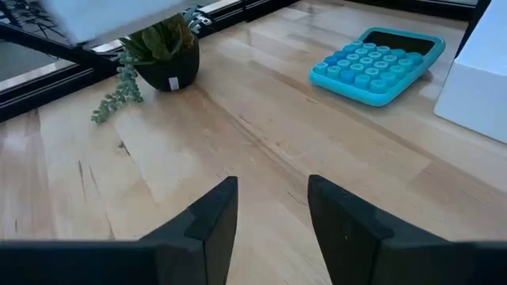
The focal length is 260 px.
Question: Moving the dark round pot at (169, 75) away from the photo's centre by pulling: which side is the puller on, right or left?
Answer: Left

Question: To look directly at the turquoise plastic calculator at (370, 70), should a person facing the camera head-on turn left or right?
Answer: Left

